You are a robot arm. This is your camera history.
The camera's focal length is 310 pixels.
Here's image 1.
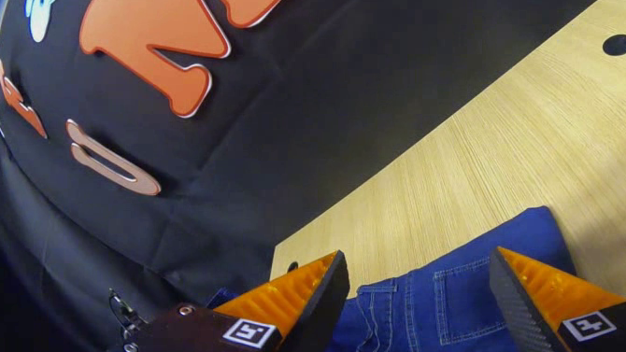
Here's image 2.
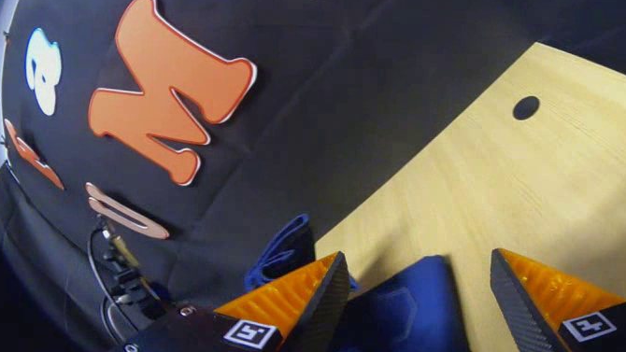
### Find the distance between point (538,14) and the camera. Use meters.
0.384

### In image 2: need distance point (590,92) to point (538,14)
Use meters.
0.261

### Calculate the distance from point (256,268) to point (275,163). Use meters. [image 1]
0.483

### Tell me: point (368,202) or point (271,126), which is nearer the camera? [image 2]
point (271,126)

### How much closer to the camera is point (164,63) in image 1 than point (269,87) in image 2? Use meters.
0.096

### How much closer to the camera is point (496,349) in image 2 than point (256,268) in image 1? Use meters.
0.653

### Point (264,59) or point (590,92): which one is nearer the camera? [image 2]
point (590,92)

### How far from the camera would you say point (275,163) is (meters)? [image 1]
0.597

